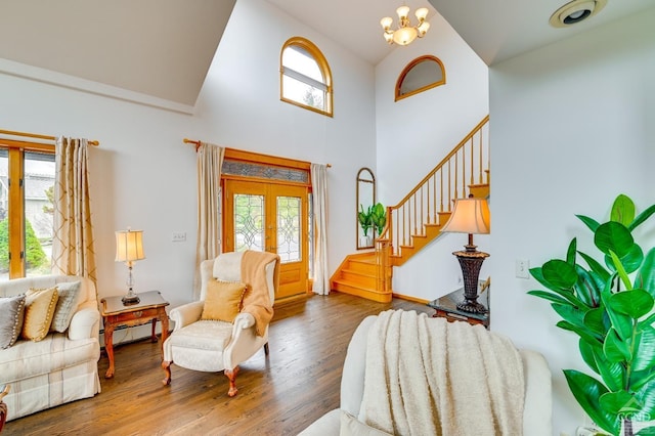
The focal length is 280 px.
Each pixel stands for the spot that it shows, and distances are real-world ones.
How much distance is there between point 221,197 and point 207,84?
1555 mm

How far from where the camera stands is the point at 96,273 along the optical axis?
3.02 meters

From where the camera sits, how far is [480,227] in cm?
213

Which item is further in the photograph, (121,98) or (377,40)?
(377,40)

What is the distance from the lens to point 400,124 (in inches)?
233

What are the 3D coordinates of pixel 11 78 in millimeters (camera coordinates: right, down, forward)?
(-2955, -1307, 2629)

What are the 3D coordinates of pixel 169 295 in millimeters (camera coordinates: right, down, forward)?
(-1957, 956, 3477)

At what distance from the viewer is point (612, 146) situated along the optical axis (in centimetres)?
144

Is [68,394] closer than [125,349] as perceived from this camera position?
Yes

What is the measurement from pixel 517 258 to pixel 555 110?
2.90 ft

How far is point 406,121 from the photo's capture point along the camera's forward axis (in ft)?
19.1

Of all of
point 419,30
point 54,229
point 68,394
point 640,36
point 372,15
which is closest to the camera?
point 640,36

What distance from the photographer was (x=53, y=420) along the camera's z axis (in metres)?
1.97

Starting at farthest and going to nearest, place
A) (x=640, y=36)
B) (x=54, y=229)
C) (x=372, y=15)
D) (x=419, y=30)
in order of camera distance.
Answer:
1. (x=372, y=15)
2. (x=419, y=30)
3. (x=54, y=229)
4. (x=640, y=36)

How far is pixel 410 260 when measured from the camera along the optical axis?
15.9 feet

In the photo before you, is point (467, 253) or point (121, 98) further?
point (121, 98)

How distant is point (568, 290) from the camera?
47.8 inches

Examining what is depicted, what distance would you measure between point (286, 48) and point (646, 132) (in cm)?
492

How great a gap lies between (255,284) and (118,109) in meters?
2.51

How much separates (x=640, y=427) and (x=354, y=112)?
5.67 m

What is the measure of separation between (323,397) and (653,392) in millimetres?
1878

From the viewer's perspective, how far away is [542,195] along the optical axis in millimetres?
1638

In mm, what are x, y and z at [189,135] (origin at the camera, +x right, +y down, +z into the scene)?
(-1798, -1076, 3670)
